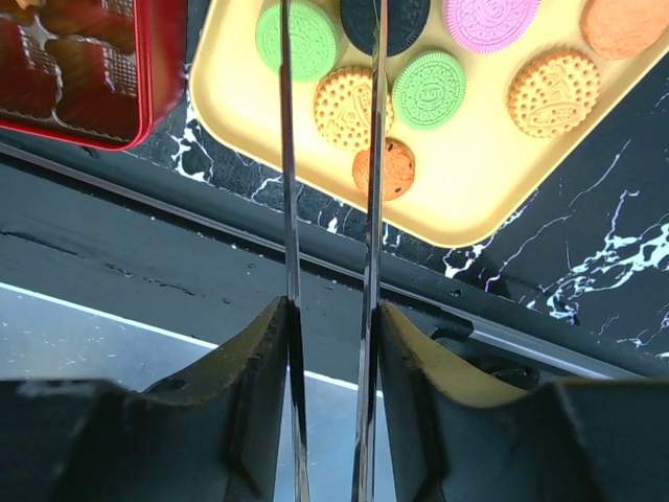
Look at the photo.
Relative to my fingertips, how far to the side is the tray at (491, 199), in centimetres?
Roughly 10.9 cm right.
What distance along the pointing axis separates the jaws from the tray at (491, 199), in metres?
Roughly 0.132 m ahead of the tips.
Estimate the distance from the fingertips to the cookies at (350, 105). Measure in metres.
0.137 m from the fingertips.
